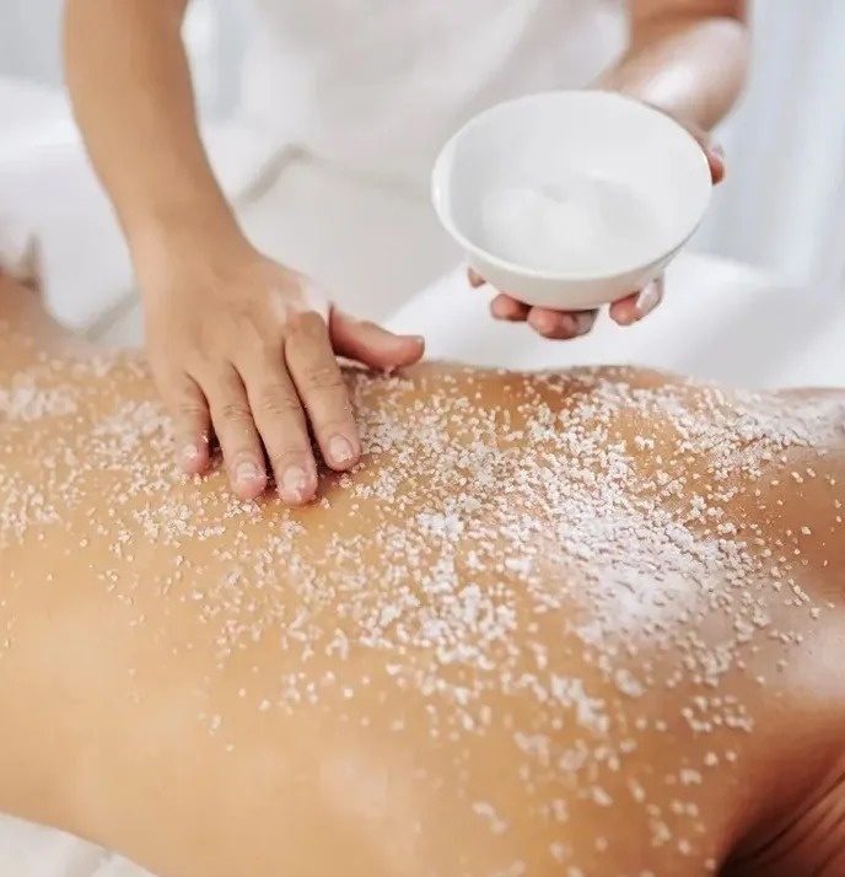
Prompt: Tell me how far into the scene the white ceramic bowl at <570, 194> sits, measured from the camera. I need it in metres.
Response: 0.985 metres

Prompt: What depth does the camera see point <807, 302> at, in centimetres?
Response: 120.0 centimetres

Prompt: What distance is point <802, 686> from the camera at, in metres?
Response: 0.828 metres

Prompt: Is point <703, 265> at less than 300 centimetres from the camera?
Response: yep

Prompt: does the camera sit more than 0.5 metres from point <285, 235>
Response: yep

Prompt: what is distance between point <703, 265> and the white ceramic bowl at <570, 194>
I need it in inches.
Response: 10.7 inches

